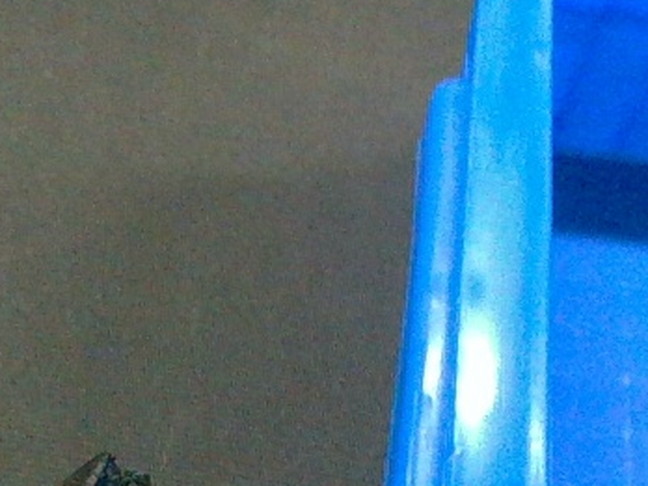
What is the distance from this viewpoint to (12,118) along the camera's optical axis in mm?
364

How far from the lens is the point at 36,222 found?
331 millimetres

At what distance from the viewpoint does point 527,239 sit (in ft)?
0.386

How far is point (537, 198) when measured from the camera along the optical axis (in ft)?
0.402

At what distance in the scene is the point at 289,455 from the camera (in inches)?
10.65

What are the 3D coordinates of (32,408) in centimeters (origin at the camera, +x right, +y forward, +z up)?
(-10.8, 28.3, -6.2)

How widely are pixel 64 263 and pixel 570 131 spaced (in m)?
0.220

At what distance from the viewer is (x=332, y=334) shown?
29.8 cm

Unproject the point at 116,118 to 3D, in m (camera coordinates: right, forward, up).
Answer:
(-0.096, 0.364, 0.057)

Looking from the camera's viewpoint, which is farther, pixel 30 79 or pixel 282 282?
pixel 30 79

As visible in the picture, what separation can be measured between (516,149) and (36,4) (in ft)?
1.145

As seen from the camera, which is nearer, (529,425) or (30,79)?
(529,425)

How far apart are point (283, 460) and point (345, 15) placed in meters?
0.241

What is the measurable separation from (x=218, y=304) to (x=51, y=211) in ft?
0.288

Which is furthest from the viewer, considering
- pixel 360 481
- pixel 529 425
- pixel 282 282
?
pixel 282 282

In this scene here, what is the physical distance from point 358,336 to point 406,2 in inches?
7.95

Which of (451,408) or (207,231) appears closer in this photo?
(451,408)

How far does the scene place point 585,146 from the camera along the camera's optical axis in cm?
33.0

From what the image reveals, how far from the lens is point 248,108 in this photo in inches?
14.44

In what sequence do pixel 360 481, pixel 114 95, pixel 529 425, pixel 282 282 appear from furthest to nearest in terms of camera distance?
pixel 114 95, pixel 282 282, pixel 360 481, pixel 529 425

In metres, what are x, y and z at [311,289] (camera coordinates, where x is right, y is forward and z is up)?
(-0.005, 0.309, -0.019)

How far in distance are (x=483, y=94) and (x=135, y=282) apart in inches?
8.30

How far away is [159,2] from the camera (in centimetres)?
41.0
